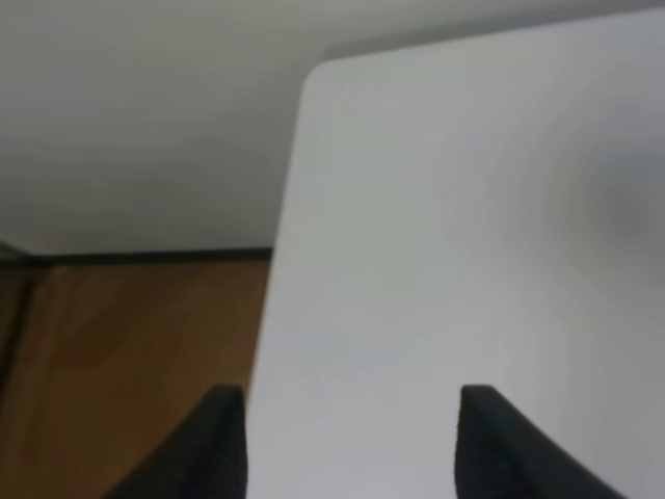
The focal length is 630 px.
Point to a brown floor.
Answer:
(126, 334)

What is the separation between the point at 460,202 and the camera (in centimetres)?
55.2

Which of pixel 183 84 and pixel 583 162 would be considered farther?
pixel 183 84

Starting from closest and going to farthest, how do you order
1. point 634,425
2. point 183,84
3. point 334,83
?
1. point 634,425
2. point 334,83
3. point 183,84

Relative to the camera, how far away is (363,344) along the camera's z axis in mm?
550

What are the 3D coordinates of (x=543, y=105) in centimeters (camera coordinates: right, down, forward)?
(18.0, -11.9, 54.0)

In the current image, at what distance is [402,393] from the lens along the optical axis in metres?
0.53

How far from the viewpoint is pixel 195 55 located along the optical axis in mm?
815

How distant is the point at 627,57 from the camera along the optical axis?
0.51 metres

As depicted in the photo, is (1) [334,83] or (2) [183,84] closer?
(1) [334,83]

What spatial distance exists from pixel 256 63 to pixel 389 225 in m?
0.35

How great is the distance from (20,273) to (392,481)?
191.8cm

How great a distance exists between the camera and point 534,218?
519 millimetres

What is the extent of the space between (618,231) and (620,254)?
0.059 ft

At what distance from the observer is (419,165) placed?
0.58 m

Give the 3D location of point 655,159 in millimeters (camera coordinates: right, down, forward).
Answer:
(248, -66, 489)

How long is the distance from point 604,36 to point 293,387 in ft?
1.30

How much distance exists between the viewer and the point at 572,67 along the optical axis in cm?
53.3
